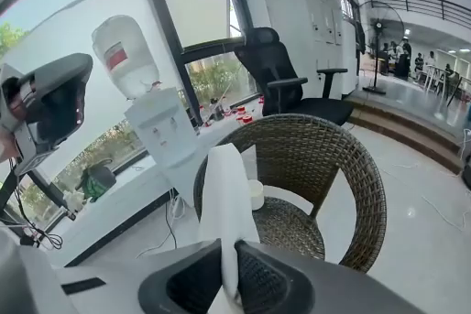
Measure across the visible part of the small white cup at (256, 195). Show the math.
Physical size ≈ 10.7 cm
Edges: (255, 180), (258, 208)
Size in the image = √((258 − 255)² + (208 − 180)²) = 28 px
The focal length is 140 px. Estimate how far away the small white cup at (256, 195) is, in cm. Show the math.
Depth = focal length × physical size / size in the image = 140 × 10.7 / 28 = 53.5 cm
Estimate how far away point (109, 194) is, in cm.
91.1
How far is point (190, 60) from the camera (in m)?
1.050
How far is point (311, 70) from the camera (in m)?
1.001
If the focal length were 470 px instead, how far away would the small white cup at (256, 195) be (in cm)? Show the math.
Depth = focal length × physical size / size in the image = 470 × 10.7 / 28 = 179.6 cm
